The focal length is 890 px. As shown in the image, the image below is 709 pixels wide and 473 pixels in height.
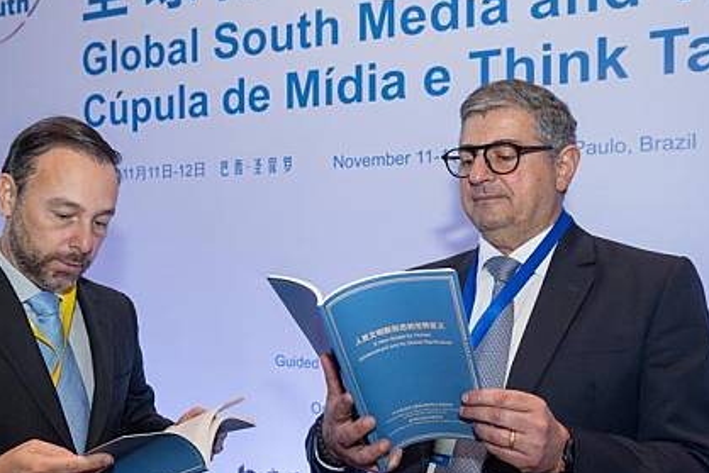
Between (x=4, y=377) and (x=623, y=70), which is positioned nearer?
(x=4, y=377)

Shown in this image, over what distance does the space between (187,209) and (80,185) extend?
1.53 metres

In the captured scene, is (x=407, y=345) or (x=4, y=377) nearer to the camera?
(x=407, y=345)

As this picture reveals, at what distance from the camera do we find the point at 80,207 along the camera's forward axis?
1.62 metres

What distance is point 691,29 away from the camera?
2.45m

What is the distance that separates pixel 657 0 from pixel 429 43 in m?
0.65

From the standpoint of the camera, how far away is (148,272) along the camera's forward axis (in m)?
3.21

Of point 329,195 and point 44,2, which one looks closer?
point 329,195

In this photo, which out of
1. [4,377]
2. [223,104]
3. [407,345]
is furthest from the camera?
[223,104]

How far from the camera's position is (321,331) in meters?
1.45

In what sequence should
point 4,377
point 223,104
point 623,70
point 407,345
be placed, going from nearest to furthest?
point 407,345 < point 4,377 < point 623,70 < point 223,104

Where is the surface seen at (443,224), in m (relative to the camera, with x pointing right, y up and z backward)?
(0.27, 0.04, -2.75)

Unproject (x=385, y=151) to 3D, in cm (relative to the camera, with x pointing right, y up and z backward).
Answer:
(10, 27, -282)

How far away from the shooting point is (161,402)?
3.20m

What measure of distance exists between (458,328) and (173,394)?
2089mm

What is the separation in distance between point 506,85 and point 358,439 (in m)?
0.74

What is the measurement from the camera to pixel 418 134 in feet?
9.11

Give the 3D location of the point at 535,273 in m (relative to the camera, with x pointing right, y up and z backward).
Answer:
(0.35, -0.07, -1.75)

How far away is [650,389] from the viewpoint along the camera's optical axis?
1.60m

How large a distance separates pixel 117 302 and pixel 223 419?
49 centimetres

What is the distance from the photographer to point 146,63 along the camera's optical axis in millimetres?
3223

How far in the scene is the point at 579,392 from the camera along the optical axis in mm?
1602

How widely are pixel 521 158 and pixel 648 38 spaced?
991mm
